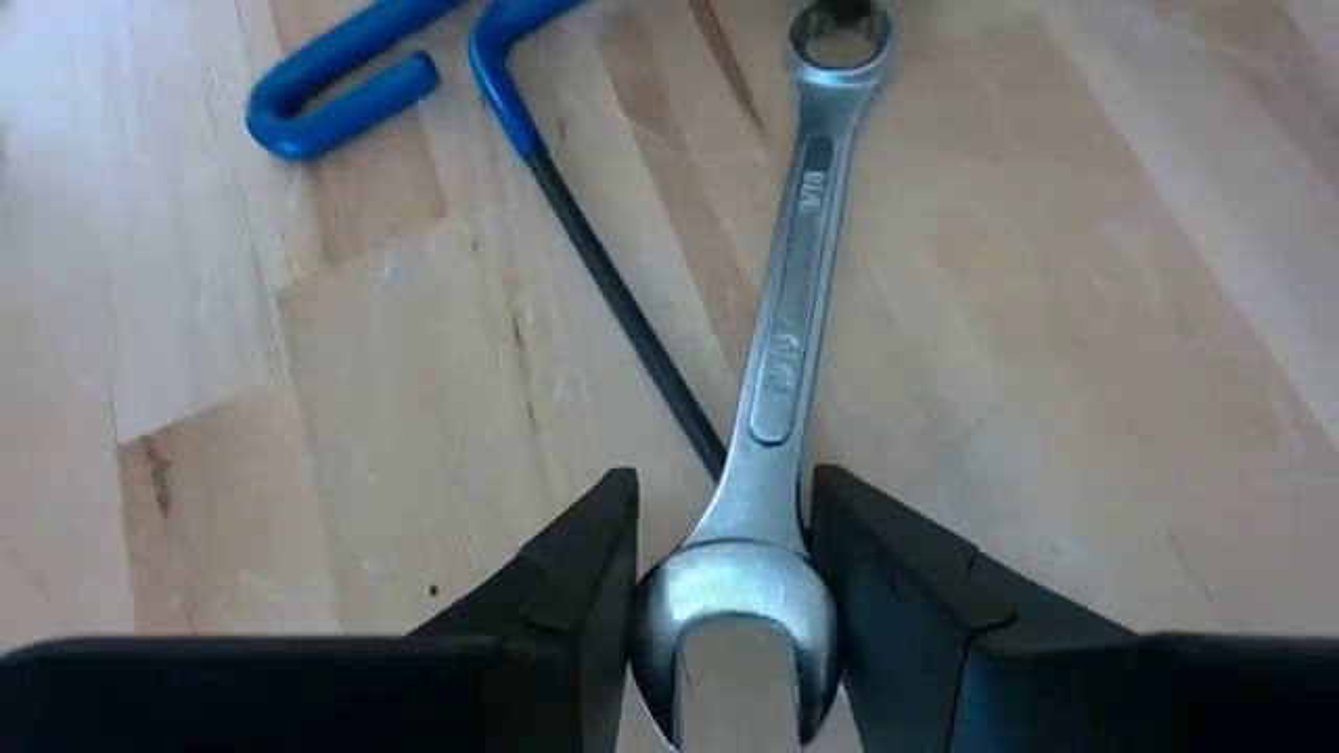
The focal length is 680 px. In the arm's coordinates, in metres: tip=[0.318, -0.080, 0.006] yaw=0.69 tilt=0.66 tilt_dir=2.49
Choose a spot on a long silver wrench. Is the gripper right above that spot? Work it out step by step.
Long silver wrench: at (785, 358)
Spot straight below the gripper: (736, 500)
Offset right in the picture: about 0.010 m
Offset up in the picture: about 0.026 m
Picture right, in the arm's axes = (cos(yaw), sin(yaw)) = (cos(0.69), sin(0.69)) = (0.771, 0.637)
Picture up, in the arm's axes = (-sin(yaw), cos(yaw)) = (-0.637, 0.771)
Move = offset right * picture right + offset up * picture up = 0.010 * (0.771, 0.637) + 0.026 * (-0.637, 0.771) = (-0.009, 0.026) m
Target = tip + move = (0.318, -0.080) + (-0.009, 0.026) = (0.309, -0.054) m
Length of the move = sqrt((-0.009)^2 + 0.026^2) = 0.028 m
Lined up (within 0.02 m)? 0.028 >= 0.02, so no
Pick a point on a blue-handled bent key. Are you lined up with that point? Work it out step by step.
Blue-handled bent key: at (344, 103)
Spot straight below the gripper: (736, 500)
Offset right in the picture: about -0.086 m
Offset up in the picture: about 0.093 m
Picture right, in the arm's axes = (cos(yaw), sin(yaw)) = (cos(0.69), sin(0.69)) = (0.771, 0.637)
Picture up, in the arm's axes = (-sin(yaw), cos(yaw)) = (-0.637, 0.771)
Move = offset right * picture right + offset up * picture up = -0.086 * (0.771, 0.637) + 0.093 * (-0.637, 0.771) = (-0.126, 0.017) m
Target = tip + move = (0.318, -0.080) + (-0.126, 0.017) = (0.192, -0.063) m
Length of the move = sqrt((-0.126)^2 + 0.017^2) = 0.127 m
Lined up (within 0.02 m)? 0.127 >= 0.02, so no
